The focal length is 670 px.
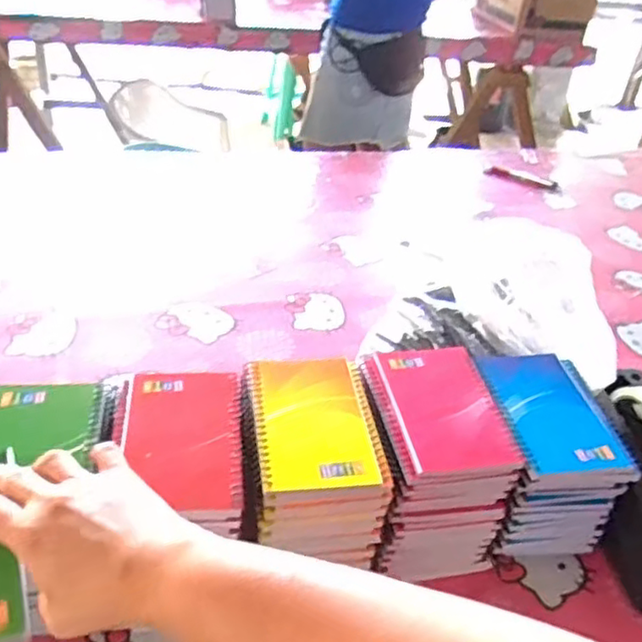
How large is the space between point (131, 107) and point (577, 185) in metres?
1.475

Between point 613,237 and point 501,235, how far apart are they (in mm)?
325

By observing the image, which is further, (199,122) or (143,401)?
(199,122)

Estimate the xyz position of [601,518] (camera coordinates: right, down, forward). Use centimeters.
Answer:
(23.3, 16.4, 55.9)

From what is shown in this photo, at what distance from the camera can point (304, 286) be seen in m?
0.880

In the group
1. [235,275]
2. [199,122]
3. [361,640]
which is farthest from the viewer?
[199,122]

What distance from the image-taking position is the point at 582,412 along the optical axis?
54.7cm

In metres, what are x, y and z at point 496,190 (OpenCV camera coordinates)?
(0.316, -0.236, 1.214)

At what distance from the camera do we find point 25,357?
715 millimetres

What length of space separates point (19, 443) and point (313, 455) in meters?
0.202

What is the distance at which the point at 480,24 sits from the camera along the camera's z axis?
7.550 ft

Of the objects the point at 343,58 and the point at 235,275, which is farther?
the point at 343,58

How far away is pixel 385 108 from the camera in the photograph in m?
1.889

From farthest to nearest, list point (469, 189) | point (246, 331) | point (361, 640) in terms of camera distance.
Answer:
point (469, 189) → point (246, 331) → point (361, 640)

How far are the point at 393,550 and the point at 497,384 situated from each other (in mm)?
159

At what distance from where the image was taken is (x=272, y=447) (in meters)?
0.473

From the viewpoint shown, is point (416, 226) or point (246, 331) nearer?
point (246, 331)

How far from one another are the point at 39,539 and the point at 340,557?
22.6 centimetres

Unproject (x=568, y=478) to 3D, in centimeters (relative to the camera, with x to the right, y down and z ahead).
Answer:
(18.7, 11.9, 50.8)

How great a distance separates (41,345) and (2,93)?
1679 millimetres

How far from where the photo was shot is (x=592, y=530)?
56.0 centimetres

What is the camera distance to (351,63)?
5.754ft

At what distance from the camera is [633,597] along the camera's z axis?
55.2cm
